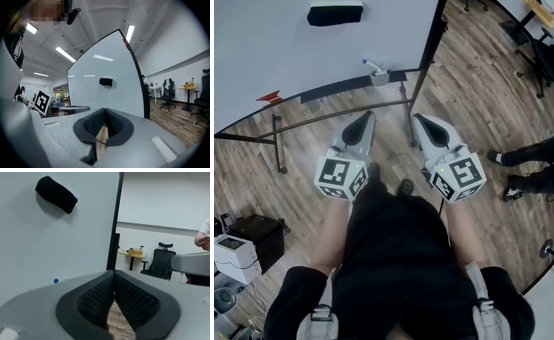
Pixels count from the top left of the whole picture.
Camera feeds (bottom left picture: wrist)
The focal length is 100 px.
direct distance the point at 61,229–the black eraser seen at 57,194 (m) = 0.107
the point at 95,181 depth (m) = 0.304
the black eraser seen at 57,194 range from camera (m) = 0.221
